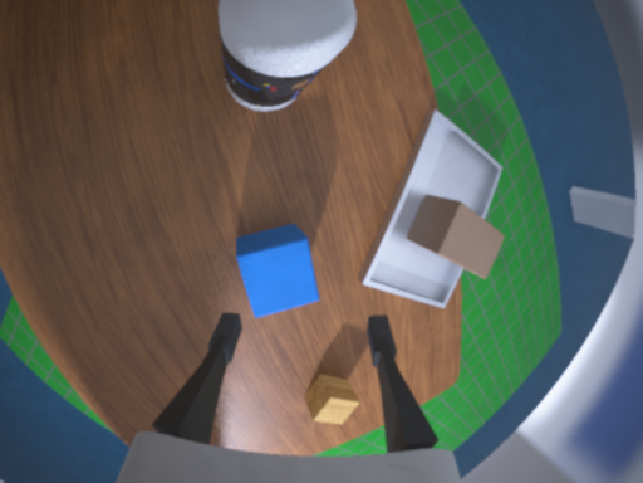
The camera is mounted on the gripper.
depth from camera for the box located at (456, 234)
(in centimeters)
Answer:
Somewhere near 20.3 cm.
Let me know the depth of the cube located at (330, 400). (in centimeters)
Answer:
23.1 cm from the camera.
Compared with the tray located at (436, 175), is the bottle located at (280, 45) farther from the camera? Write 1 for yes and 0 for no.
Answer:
0
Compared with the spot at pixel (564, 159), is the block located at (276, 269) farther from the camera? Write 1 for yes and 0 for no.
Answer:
0
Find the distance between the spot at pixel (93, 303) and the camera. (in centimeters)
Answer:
About 18.0 cm from the camera.
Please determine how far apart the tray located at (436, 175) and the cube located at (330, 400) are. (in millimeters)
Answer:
I get 230 mm.
